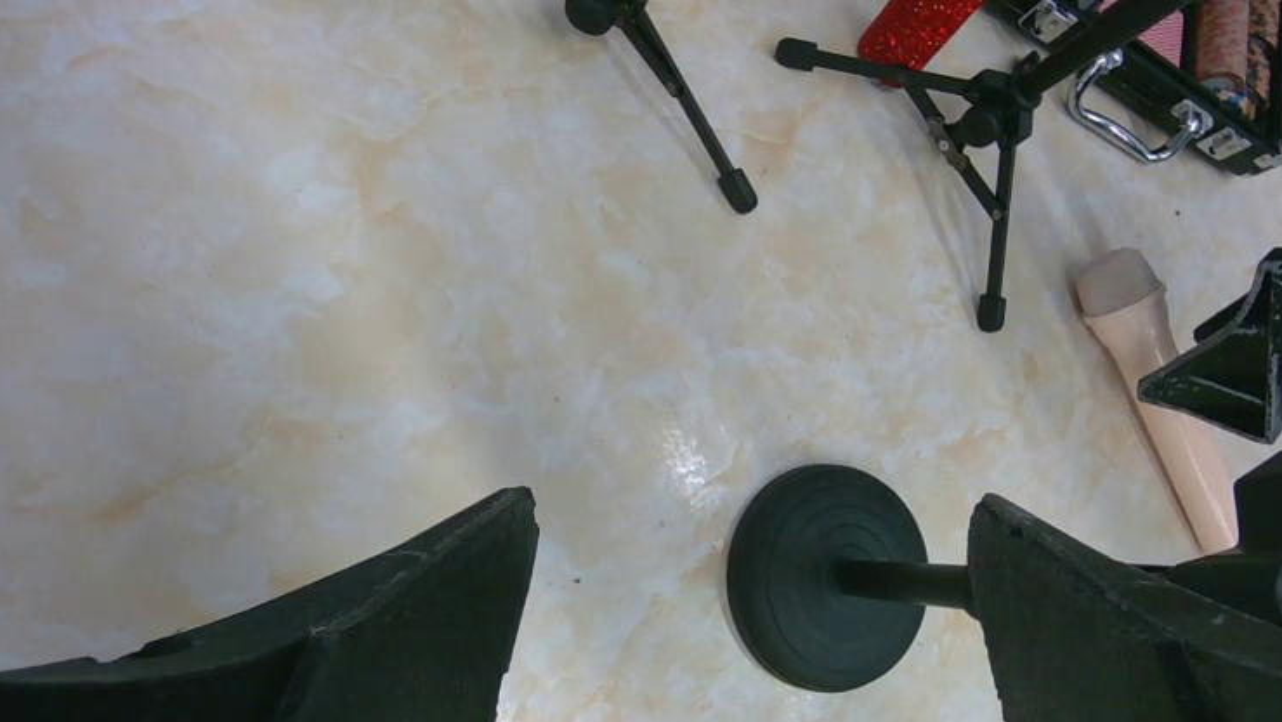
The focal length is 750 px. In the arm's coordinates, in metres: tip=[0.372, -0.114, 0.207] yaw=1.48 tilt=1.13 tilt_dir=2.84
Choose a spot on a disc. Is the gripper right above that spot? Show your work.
Disc: pixel (826, 637)
Where the gripper would land: (557, 549)
Offset right in the image ≈ 0.125 m
Offset up in the image ≈ -0.039 m
Image right, in the arm's axes = (cos(yaw), sin(yaw)) = (cos(1.48), sin(1.48)) = (0.091, 0.996)
Image up, in the arm's axes = (-sin(yaw), cos(yaw)) = (-0.996, 0.091)
Move = offset right · image right + offset up · image up = 0.125 · (0.091, 0.996) + (-0.039) · (-0.996, 0.091) = (0.050, 0.121) m
Goal = tip + move = (0.372, -0.114) + (0.050, 0.121) = (0.422, 0.007) m
Distance to move = √(0.050² + 0.121²) = 0.131 m
Lined up (within 0.02 m)? 0.131 ≥ 0.02, so no
